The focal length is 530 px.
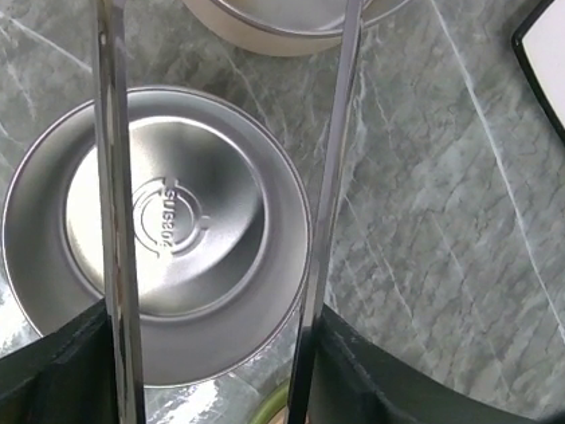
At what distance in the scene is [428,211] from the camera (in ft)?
0.916

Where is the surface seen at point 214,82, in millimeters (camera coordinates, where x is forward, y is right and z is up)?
(250, -33, 61)

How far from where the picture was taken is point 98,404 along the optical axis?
11.0cm

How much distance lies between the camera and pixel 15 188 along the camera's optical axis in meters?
0.181

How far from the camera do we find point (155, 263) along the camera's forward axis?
251mm

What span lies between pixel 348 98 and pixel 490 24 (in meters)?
0.081

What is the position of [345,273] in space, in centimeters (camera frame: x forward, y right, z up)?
(27.5, 3.2, -3.2)

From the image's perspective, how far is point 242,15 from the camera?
0.623 ft

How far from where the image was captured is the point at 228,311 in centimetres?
24.8

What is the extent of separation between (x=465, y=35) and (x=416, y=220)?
0.093 metres

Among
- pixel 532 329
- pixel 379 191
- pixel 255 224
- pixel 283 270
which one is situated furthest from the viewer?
pixel 532 329

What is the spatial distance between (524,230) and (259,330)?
16.2cm

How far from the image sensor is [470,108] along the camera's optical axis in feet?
0.903

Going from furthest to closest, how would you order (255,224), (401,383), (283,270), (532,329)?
(532,329) → (255,224) → (283,270) → (401,383)

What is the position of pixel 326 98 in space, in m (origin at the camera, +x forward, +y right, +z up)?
(0.261, 0.021, 0.055)

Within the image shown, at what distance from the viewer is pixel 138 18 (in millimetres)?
240

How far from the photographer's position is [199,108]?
0.200 m

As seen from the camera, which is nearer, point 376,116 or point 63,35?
point 63,35

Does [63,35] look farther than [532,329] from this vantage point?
No

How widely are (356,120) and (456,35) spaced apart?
6.4 centimetres

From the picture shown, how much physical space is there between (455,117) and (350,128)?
5.4 cm

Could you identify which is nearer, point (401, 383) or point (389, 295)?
point (401, 383)

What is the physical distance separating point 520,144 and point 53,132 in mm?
227
